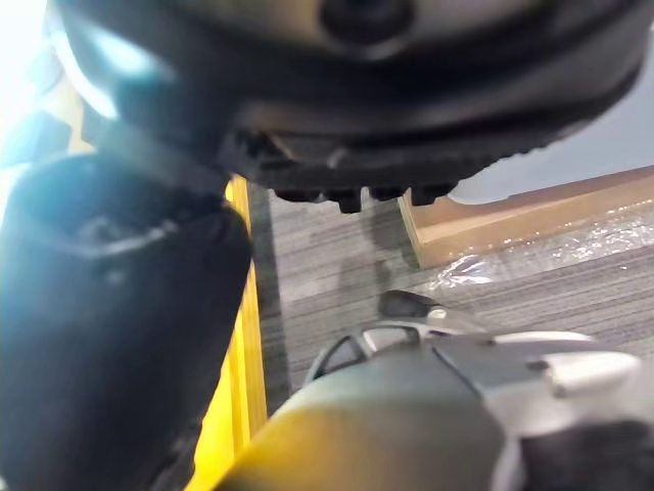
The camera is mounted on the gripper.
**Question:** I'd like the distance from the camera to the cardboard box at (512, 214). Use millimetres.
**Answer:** About 432 mm

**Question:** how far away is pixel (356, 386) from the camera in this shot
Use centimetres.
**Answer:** About 14.6 cm

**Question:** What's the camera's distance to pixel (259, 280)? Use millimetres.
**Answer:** About 716 mm

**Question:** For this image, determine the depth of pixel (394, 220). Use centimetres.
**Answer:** About 68.0 cm

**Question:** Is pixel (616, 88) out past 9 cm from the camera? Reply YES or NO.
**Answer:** NO

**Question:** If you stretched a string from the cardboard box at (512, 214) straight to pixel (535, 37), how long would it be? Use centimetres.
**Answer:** About 44.8 cm

